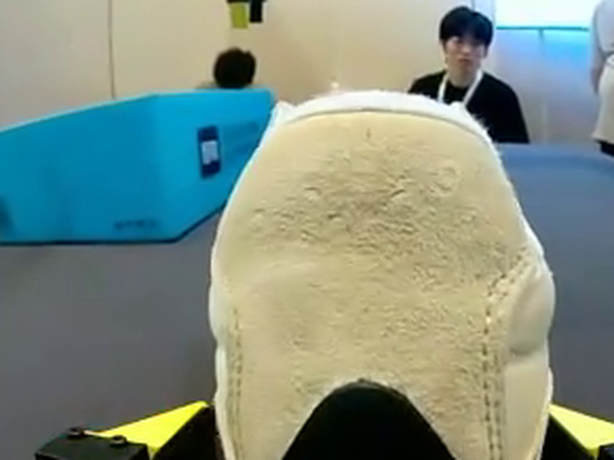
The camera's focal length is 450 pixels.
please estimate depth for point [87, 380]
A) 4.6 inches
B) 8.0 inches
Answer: B) 8.0 inches
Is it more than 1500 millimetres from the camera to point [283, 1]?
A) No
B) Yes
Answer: B) Yes
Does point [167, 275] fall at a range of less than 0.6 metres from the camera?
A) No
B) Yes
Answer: B) Yes
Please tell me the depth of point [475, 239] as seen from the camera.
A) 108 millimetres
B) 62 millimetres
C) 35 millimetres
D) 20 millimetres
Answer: B) 62 millimetres
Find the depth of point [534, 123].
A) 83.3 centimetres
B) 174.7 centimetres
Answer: B) 174.7 centimetres
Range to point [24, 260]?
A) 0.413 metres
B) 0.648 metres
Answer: A) 0.413 metres
